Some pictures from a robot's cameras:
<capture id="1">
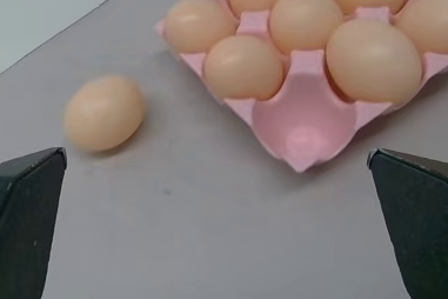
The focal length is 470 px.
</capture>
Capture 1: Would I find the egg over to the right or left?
Right.
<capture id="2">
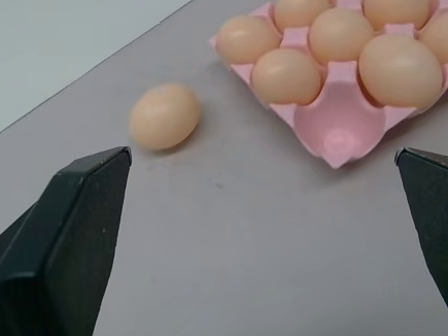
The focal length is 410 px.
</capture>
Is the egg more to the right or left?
Right.
